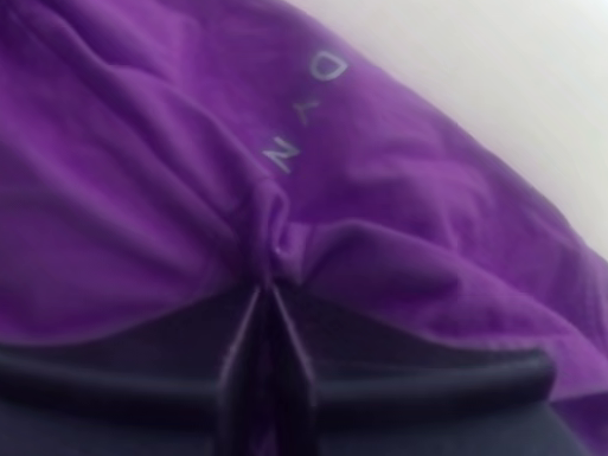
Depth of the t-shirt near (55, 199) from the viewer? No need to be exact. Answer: 4 inches
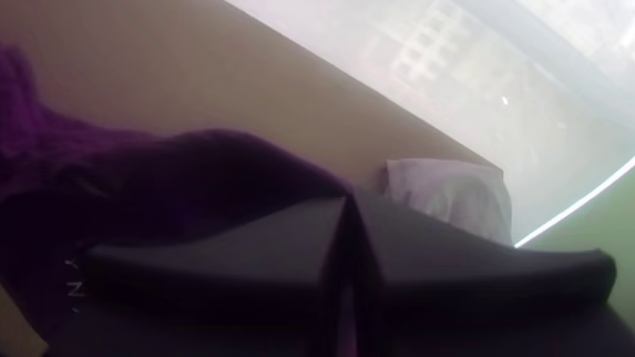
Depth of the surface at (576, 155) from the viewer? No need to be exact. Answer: 27 inches
